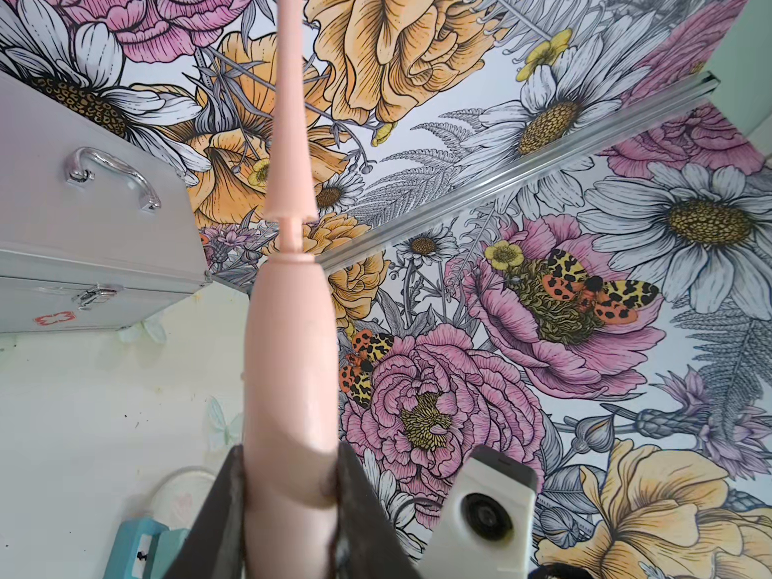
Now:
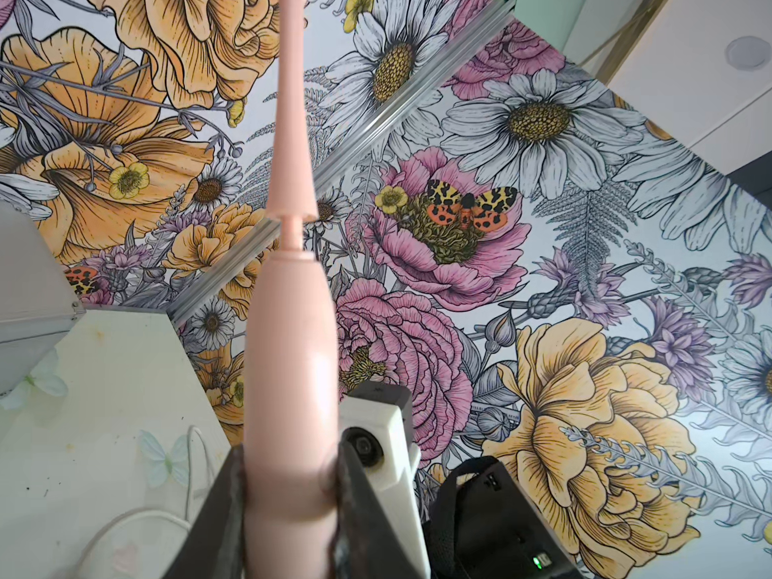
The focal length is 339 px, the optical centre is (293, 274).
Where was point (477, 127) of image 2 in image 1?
[627, 208]
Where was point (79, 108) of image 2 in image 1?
[256, 101]
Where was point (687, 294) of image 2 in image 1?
out of view
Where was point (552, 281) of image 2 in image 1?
[676, 403]
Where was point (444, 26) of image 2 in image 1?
[622, 94]
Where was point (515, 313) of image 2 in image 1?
[618, 420]
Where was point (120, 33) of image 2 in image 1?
[317, 45]
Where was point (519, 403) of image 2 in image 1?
[596, 518]
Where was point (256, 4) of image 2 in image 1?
[444, 40]
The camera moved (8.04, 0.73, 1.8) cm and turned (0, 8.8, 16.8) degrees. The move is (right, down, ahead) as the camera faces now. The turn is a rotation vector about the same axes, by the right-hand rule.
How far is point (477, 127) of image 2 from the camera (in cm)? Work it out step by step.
In image 1: (627, 208)
Lens distortion: small, but non-square pixels can throw off triangulation
Depth ~ 67.0 cm
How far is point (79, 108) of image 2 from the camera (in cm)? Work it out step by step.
In image 1: (256, 101)
Lens distortion: small, but non-square pixels can throw off triangulation
Depth ~ 38.3 cm
